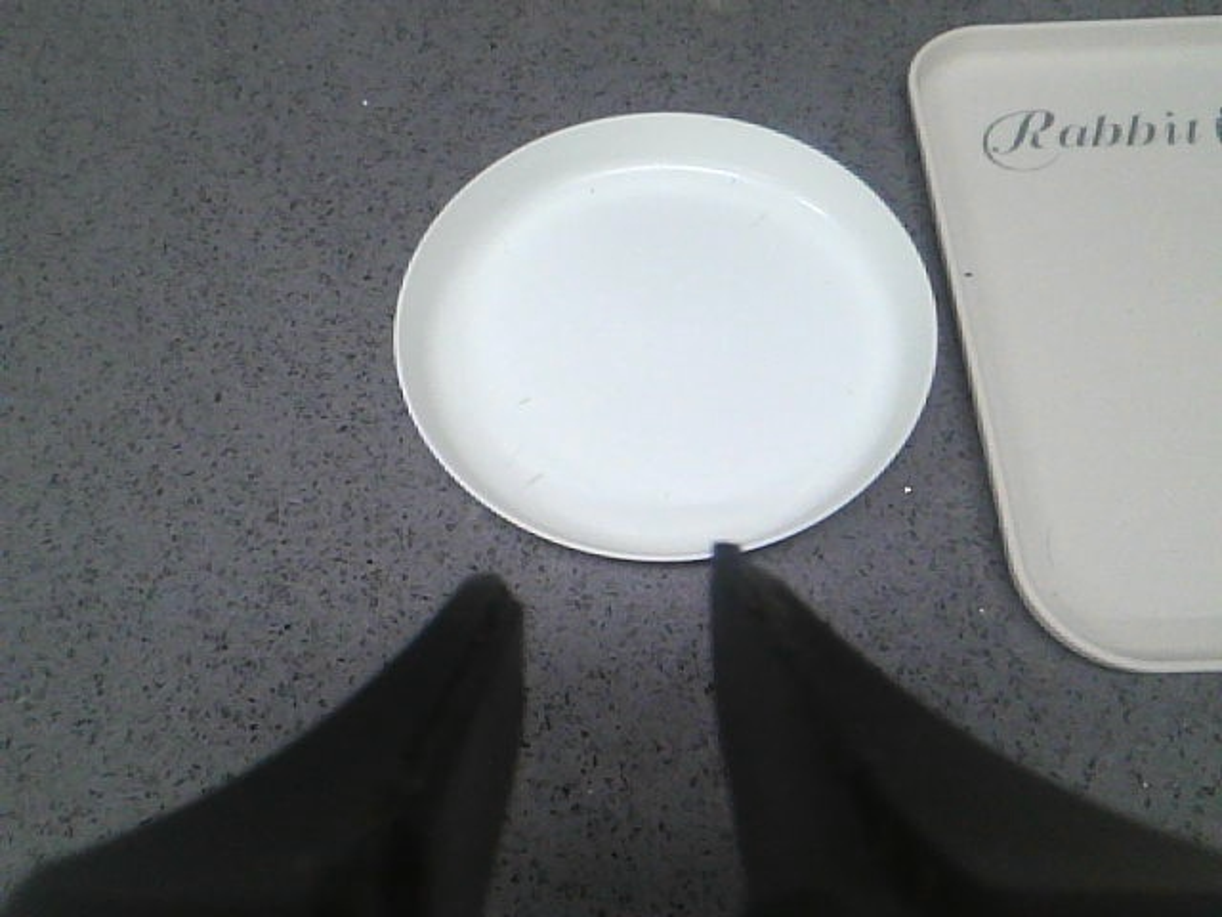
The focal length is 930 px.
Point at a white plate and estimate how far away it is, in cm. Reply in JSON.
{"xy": [663, 323], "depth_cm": 34.4}
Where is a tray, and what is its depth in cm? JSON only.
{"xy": [1072, 134], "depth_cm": 37.4}
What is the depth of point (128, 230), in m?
0.379
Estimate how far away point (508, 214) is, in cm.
36.4
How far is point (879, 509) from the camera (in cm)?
30.6
